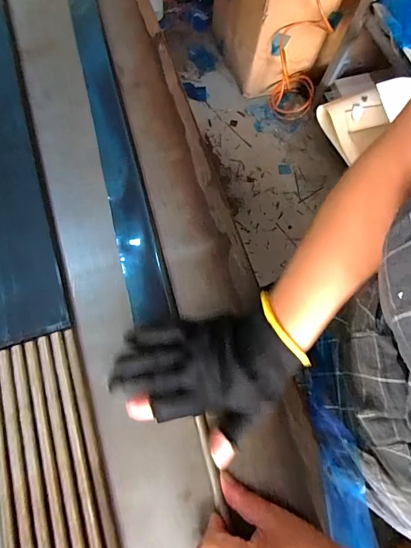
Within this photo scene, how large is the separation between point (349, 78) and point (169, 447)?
1374 millimetres

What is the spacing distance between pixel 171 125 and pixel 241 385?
0.334m

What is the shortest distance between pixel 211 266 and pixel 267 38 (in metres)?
1.076

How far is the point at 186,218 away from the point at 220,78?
4.039 feet

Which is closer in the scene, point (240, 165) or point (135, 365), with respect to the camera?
point (135, 365)

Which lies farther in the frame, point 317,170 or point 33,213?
point 317,170

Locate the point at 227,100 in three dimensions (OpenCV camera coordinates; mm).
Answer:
(88, -700, 1427)

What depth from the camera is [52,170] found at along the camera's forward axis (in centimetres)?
45.5

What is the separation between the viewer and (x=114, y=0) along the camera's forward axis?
1.724 ft

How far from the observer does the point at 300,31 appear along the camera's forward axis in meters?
1.150

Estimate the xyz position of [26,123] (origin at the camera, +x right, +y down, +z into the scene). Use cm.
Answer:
(-23.7, -20.0, 45.9)

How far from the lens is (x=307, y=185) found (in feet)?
4.400

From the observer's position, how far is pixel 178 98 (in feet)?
1.578

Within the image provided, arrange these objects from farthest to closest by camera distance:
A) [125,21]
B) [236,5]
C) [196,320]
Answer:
[236,5] > [125,21] > [196,320]

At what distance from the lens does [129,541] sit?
0.362 m

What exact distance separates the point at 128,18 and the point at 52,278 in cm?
41.3

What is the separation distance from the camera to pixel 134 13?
1.736ft

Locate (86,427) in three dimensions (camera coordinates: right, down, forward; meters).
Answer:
(-0.119, 0.150, 0.379)

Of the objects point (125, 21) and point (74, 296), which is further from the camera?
point (125, 21)

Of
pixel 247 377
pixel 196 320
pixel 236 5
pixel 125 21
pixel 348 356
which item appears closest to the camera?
pixel 247 377

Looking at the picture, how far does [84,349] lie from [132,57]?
0.413m

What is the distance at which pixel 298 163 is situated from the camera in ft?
4.499

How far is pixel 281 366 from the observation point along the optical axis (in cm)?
36.3
